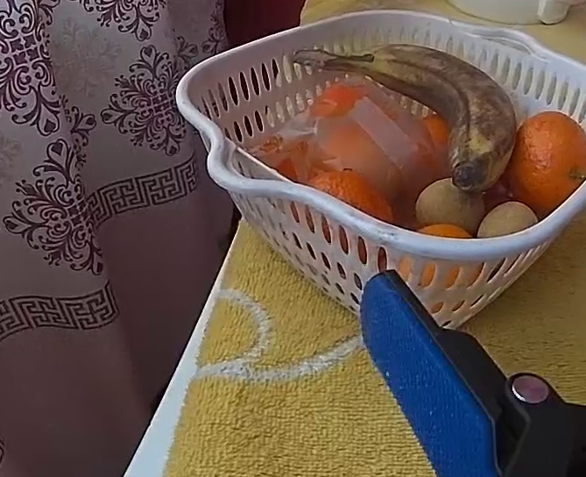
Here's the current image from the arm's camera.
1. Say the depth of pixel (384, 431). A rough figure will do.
16 centimeters
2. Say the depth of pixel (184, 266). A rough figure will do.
79 centimeters
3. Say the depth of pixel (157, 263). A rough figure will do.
76 centimeters
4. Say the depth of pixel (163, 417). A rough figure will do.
19 centimeters
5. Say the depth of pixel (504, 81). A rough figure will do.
25 centimeters
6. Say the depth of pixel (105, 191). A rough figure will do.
66 centimeters
